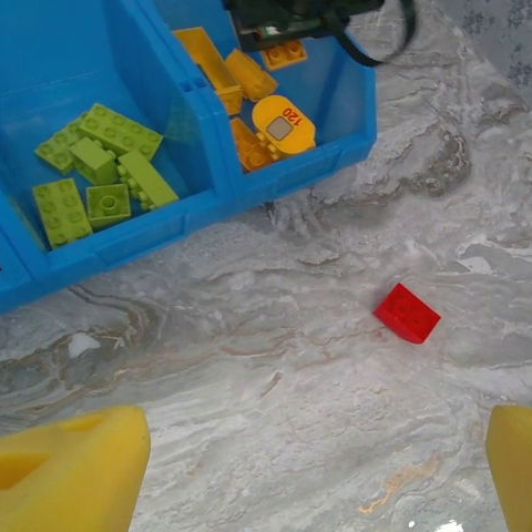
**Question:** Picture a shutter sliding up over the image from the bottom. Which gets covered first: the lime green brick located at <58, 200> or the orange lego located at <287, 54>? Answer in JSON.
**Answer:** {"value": "the lime green brick"}

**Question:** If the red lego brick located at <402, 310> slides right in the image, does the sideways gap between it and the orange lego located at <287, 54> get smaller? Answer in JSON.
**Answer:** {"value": "no"}

